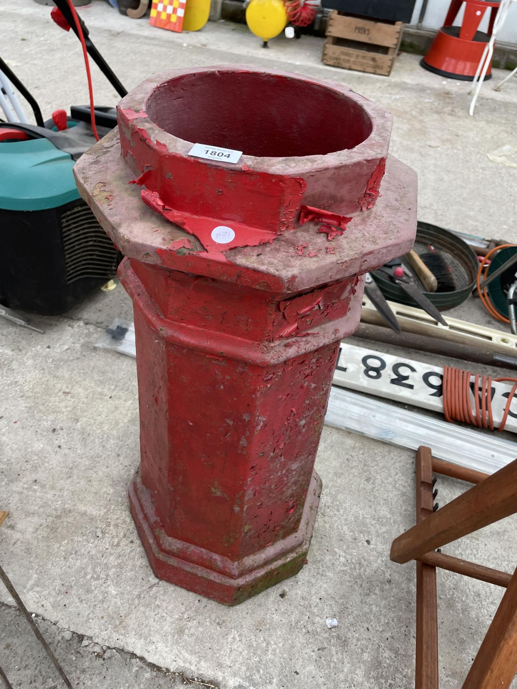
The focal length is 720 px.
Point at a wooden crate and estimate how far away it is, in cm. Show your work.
Position in the image: (361, 44)
Opposite edges: (326, 40), (397, 48)
Size in the image = √((397 − 326)² + (48 − 40)²) = 71 px
Real size ≈ 38.8 cm
Depth = focal length × real size / size in the image = 720 × 38.8 / 71 = 393.5 cm
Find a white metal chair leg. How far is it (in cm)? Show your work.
Position in the image: (482, 76)
Opposite edges: (471, 116), (493, 36)
Size in the image = √((493 − 471)² + (116 − 36)²) = 83 px
Real size ≈ 40.7 cm
Depth = focal length × real size / size in the image = 720 × 40.7 / 83 = 353.1 cm
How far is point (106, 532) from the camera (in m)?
1.708
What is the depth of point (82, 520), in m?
1.724
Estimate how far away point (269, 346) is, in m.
1.269
